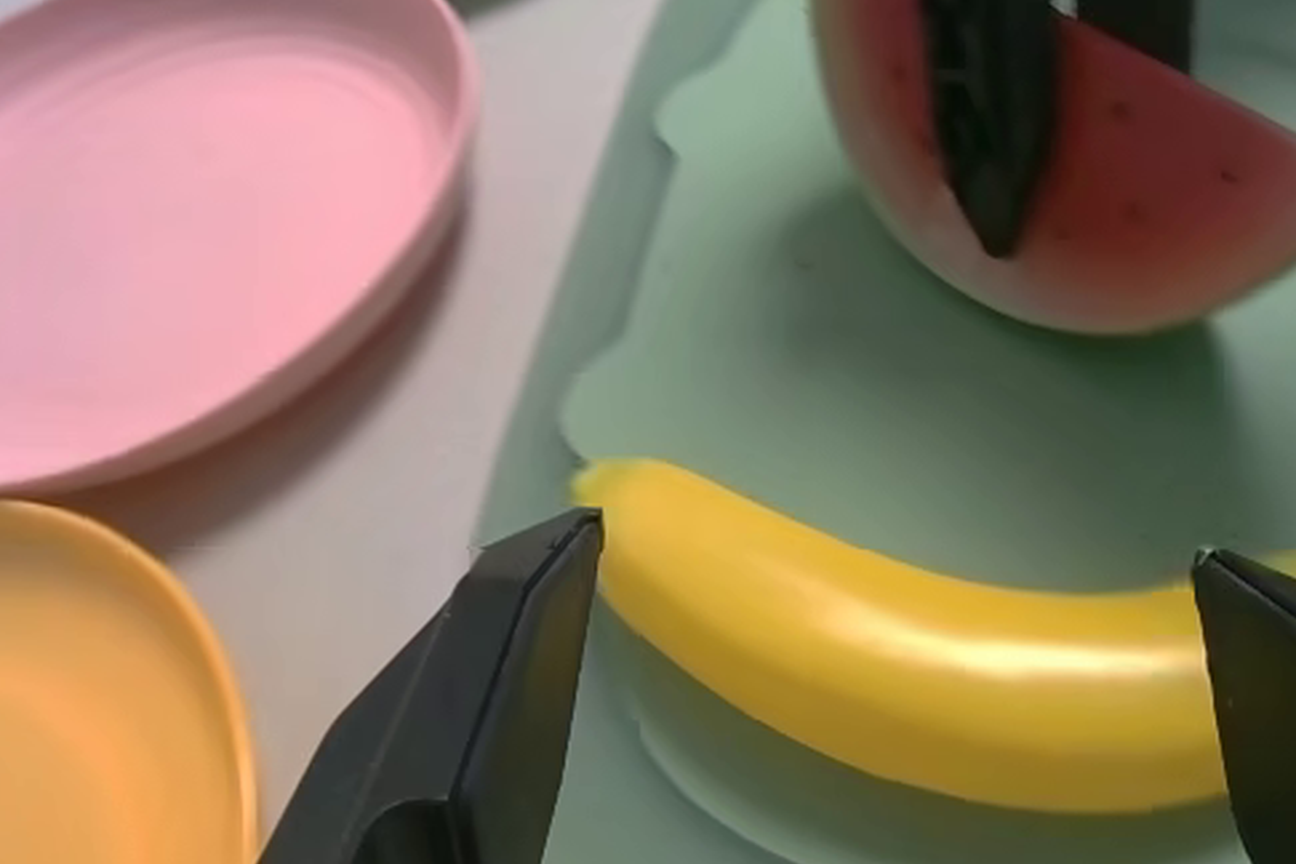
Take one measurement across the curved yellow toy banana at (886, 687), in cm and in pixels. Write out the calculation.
Physical size ≈ 3.4 cm
Opposite edges: (866, 773), (914, 570)
Size in pixels = √((914 - 866)² + (773 - 570)²) = 209 px
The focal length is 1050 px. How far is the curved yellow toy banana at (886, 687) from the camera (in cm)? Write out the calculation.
Depth = focal length × physical size / size in pixels = 1050 × 3.4 / 209 = 17.1 cm
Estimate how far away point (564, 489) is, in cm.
23.4
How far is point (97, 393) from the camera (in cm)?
25.8
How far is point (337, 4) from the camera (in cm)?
31.4
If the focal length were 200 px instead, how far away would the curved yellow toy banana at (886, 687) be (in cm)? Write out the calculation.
Depth = focal length × physical size / size in pixels = 200 × 3.4 / 209 = 3.3 cm
